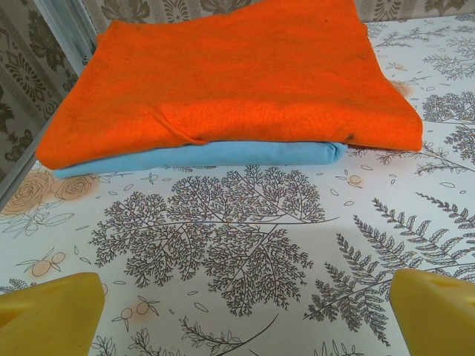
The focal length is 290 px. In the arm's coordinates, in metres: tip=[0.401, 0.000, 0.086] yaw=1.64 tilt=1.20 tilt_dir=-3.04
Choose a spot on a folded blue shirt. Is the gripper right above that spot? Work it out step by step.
Folded blue shirt: pixel (223, 155)
Spot straight below the gripper: (258, 339)
Gap right in the picture: about -0.018 m
Gap up in the picture: about 0.118 m
Picture right, in the arm's axes = (cos(yaw), sin(yaw)) = (cos(1.64), sin(1.64)) = (-0.069, 0.998)
Picture up, in the arm's axes = (-sin(yaw), cos(yaw)) = (-0.998, -0.069)
Move = gap right * picture right + gap up * picture up = -0.018 * (-0.069, 0.998) + 0.118 * (-0.998, -0.069) = (-0.117, -0.026) m
New position = tip + move = (0.401, 0.000) + (-0.117, -0.026) = (0.284, -0.026) m
Length of the move = sqrt((-0.117)^2 + (-0.026)^2) = 0.120 m
Lined up (within 0.02 m)? 0.120 >= 0.02, so no
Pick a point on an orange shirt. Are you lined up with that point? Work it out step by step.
Orange shirt: pixel (231, 74)
Spot straight below the gripper: (258, 339)
Gap right in the picture: about -0.010 m
Gap up in the picture: about 0.177 m
Picture right, in the arm's axes = (cos(yaw), sin(yaw)) = (cos(1.64), sin(1.64)) = (-0.069, 0.998)
Picture up, in the arm's axes = (-sin(yaw), cos(yaw)) = (-0.998, -0.069)
Move = gap right * picture right + gap up * picture up = -0.010 * (-0.069, 0.998) + 0.177 * (-0.998, -0.069) = (-0.176, -0.022) m
New position = tip + move = (0.401, 0.000) + (-0.176, -0.022) = (0.225, -0.022) m
Length of the move = sqrt((-0.176)^2 + (-0.022)^2) = 0.177 m
Lined up (within 0.02 m)? 0.177 >= 0.02, so no
